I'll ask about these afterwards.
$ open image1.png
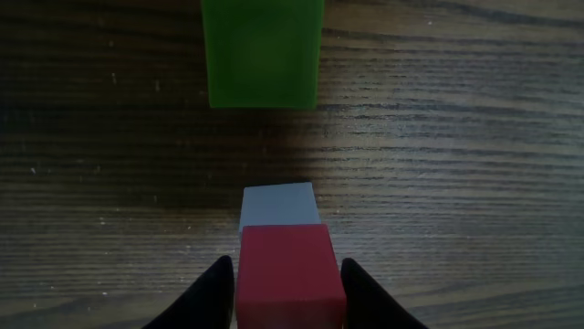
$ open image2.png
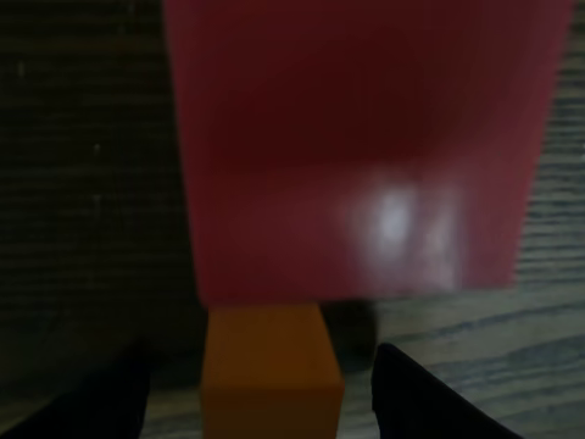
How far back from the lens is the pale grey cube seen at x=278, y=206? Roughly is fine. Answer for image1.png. ~0.10 m
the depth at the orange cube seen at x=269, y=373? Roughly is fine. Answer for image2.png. ~0.07 m
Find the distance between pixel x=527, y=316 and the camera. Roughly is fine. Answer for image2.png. ~0.10 m
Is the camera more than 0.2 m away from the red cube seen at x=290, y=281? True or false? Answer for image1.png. false
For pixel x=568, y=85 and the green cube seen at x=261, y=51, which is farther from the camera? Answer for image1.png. pixel x=568, y=85
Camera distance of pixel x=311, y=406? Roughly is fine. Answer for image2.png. ~0.07 m
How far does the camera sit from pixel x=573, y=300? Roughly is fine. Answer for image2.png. ~0.10 m
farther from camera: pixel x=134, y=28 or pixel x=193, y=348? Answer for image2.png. pixel x=193, y=348
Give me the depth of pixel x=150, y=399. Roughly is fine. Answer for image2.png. ~0.10 m
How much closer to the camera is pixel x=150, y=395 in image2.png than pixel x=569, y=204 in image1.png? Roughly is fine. 0.03 m
